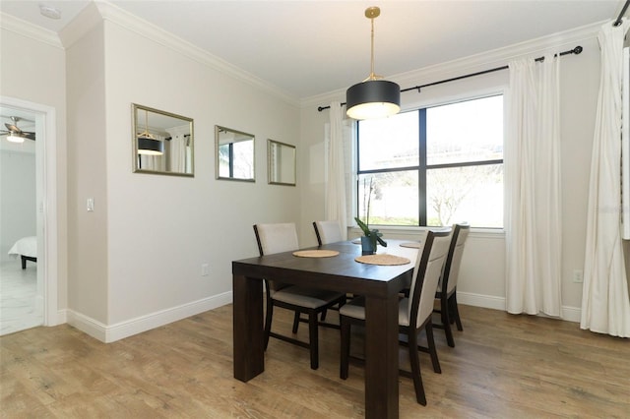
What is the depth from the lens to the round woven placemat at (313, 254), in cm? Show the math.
Opposite edges: (293, 253), (338, 253)
Actual size parallel to the image plane ≈ 34.7 cm
Apparent size = 338 - 293 = 45 px
Focal length ≈ 300 px
Depth = focal length · actual size / apparent size = 300 · 34.7 / 45 = 231.3 cm
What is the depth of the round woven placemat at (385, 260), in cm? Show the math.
Opposite edges: (355, 259), (409, 259)
Actual size parallel to the image plane ≈ 35.6 cm
Apparent size = 409 - 355 = 54 px
Depth = focal length · actual size / apparent size = 300 · 35.6 / 54 = 197.8 cm
